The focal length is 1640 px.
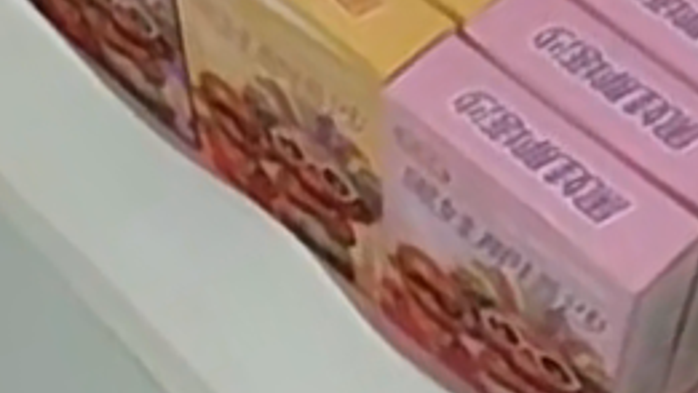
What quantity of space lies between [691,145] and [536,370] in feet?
0.21

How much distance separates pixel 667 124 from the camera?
1.036 feet

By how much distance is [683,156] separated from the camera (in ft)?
1.02

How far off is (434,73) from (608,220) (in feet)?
0.15

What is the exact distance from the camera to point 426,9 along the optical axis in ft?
1.09

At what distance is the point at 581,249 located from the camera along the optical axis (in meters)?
0.30

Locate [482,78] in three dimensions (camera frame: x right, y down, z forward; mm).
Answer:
(26, -23, 321)

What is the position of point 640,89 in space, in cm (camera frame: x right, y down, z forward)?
(5.7, -2.1, 32.0)

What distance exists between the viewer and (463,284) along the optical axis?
34.9 cm

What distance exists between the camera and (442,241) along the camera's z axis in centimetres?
33.9

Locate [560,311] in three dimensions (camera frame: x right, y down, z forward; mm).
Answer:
(42, 23, 322)

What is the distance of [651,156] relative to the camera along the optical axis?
12.25 inches

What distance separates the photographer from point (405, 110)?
320 millimetres

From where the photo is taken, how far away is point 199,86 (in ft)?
1.29

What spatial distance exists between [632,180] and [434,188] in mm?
42
